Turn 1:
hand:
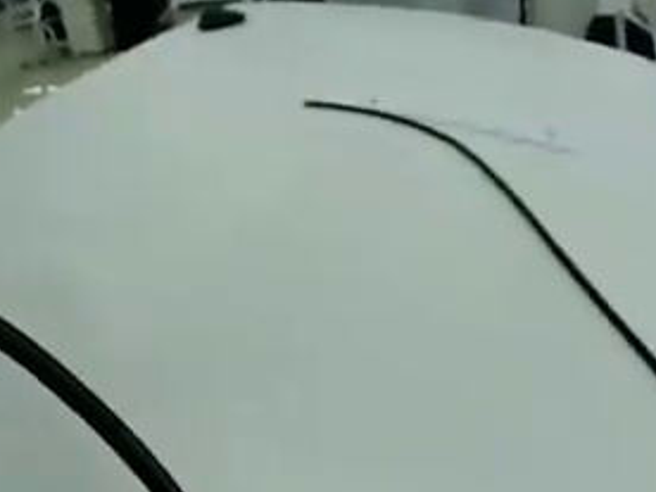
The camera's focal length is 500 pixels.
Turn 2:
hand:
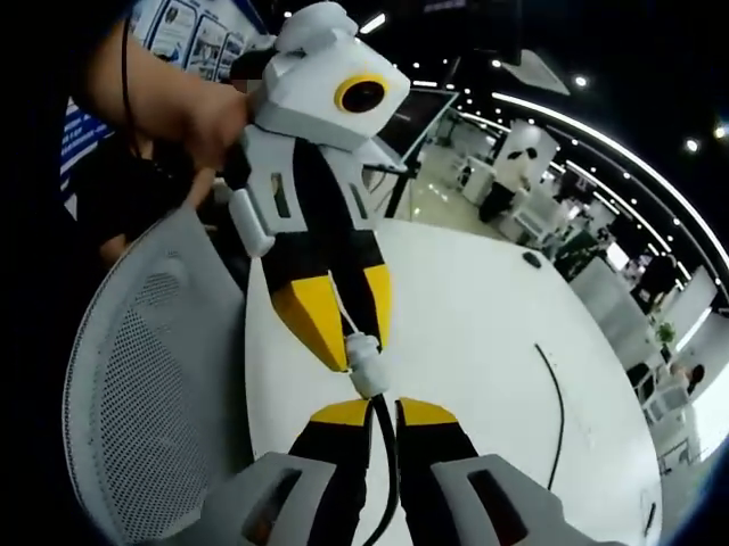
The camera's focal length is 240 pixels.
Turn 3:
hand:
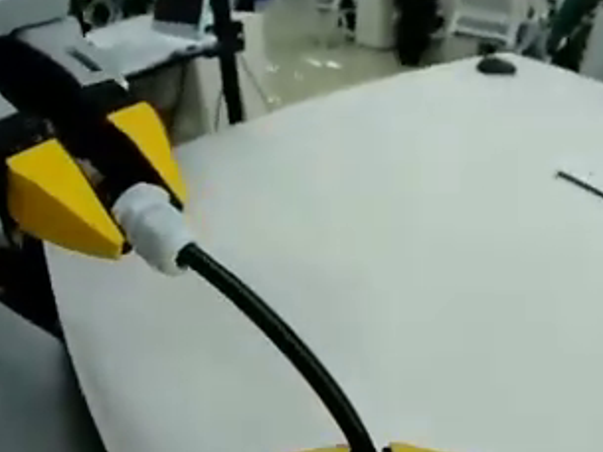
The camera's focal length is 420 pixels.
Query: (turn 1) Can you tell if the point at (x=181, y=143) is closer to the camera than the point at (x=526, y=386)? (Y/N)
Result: N.
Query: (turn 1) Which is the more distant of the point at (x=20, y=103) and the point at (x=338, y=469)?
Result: The point at (x=20, y=103) is more distant.
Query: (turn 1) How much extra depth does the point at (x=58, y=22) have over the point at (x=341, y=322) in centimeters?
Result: The point at (x=58, y=22) is 349.0 cm farther back.
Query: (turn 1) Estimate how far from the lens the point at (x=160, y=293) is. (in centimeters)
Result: The camera is 31.6 cm from the point at (x=160, y=293).
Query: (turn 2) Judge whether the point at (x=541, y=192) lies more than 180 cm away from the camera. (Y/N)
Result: Y.
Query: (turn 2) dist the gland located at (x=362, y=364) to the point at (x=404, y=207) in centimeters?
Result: They're about 297.0 cm apart.
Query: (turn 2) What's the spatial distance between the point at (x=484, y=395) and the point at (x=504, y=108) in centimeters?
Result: That's roughly 661.8 cm.
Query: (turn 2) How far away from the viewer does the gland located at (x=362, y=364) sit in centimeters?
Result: Maybe 10.8 cm.
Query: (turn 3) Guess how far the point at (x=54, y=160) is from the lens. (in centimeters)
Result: It's 12.1 cm away.
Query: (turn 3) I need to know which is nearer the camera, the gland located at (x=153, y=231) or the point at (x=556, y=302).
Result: The gland located at (x=153, y=231) is closer to the camera.
